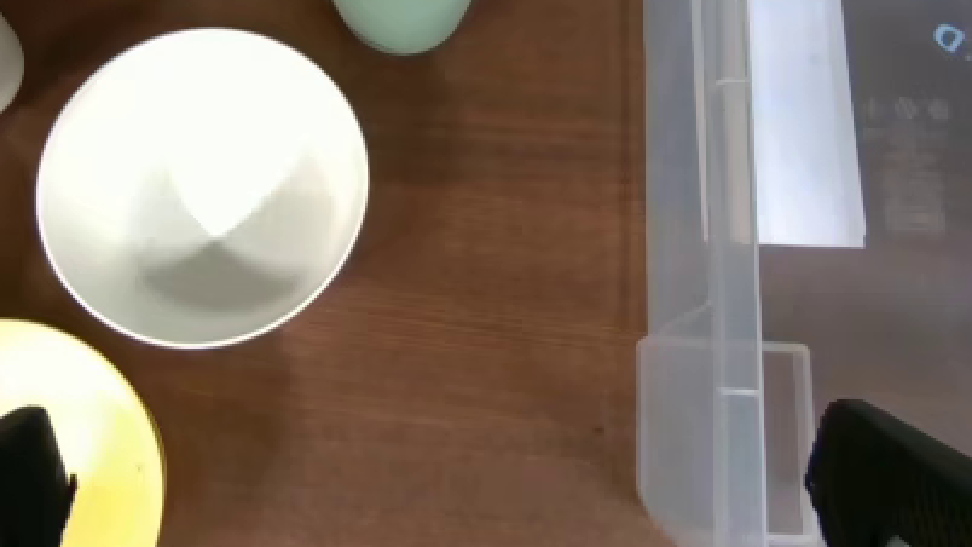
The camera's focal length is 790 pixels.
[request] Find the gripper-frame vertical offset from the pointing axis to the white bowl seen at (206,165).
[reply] 7.2 centimeters down.
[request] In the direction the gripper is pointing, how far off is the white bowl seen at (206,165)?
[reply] 22.7 centimeters.
